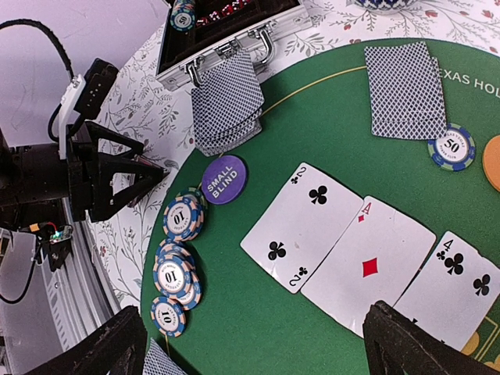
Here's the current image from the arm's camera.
- The playing card seen at (379, 254) sits on which side of the fingers, left or right?
= right
- From where this photo was taken, how far away is the playing card seen at (379, 254) in centimetres? Number only.
= 16
